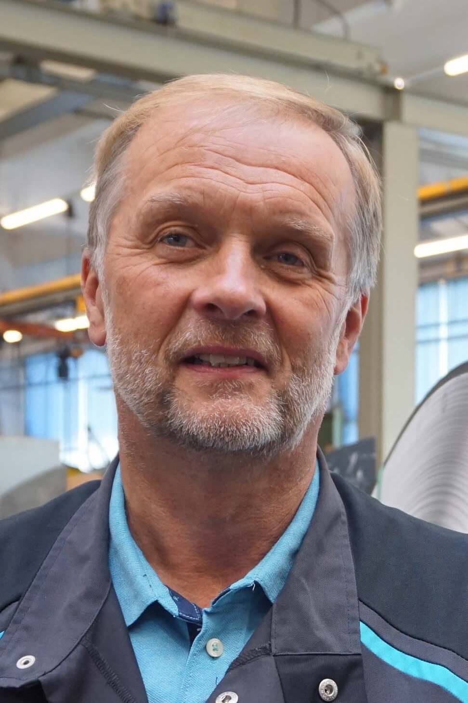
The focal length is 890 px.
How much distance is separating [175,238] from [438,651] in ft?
2.37

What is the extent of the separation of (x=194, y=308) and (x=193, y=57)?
310cm

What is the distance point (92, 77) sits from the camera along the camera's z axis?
486cm

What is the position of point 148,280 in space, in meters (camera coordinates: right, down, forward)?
(-0.13, -0.11, 1.37)

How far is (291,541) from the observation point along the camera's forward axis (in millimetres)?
1378

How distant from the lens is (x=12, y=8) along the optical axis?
12.0 feet

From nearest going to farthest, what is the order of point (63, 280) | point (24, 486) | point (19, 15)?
1. point (24, 486)
2. point (19, 15)
3. point (63, 280)

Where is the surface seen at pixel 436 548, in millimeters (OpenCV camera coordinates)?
(316, 307, 1386)

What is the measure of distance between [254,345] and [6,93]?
516 cm

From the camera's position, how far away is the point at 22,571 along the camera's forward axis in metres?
1.39

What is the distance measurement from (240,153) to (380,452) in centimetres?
359

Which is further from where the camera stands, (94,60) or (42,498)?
(94,60)

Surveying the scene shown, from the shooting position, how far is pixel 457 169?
616cm

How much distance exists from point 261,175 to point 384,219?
139 inches

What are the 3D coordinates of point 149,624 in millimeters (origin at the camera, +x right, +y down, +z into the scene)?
(-123, 398, 1299)

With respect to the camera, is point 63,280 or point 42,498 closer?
point 42,498

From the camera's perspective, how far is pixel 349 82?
4668 mm

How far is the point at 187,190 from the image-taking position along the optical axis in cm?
139

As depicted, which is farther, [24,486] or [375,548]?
[24,486]

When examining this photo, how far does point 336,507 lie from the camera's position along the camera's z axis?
1.40m

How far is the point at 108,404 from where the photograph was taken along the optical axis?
31.8 ft

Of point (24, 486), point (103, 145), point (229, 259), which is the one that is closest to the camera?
point (229, 259)

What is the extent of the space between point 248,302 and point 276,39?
3380 millimetres
